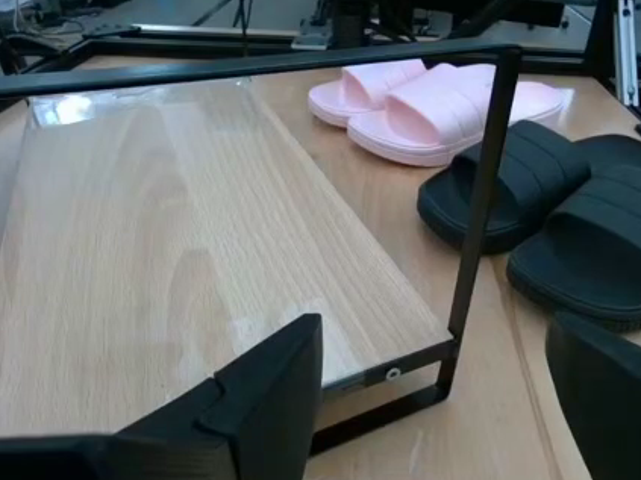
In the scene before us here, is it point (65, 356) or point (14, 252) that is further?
point (14, 252)

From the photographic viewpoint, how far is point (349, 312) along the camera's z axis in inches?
9.50

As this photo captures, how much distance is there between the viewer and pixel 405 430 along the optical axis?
0.24 meters

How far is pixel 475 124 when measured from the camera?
0.46m

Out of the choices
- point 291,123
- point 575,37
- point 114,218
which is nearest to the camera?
point 114,218

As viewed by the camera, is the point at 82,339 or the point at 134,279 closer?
the point at 82,339

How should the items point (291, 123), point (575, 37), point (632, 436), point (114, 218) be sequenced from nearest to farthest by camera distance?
1. point (632, 436)
2. point (114, 218)
3. point (291, 123)
4. point (575, 37)

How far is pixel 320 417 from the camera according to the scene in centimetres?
24.9

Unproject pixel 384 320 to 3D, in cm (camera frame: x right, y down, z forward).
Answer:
(3.1, 3.9, 23.5)

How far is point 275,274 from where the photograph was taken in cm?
26.9

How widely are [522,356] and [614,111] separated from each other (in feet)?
1.42

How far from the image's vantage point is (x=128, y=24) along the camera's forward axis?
32.11 inches

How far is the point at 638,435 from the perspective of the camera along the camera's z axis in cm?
6.7

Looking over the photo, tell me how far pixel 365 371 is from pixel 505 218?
7.19 inches

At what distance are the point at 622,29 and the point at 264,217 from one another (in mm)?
575

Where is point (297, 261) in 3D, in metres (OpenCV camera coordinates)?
(-0.012, 0.012, 0.277)

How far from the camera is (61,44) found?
69.5 centimetres

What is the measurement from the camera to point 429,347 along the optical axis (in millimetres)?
220

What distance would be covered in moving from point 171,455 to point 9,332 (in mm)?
240

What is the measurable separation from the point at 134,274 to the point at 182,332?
0.182 feet

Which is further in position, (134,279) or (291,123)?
(291,123)

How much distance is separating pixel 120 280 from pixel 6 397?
0.242 ft

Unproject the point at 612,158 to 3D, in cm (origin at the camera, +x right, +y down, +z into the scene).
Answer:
(26.0, -7.3, 40.5)
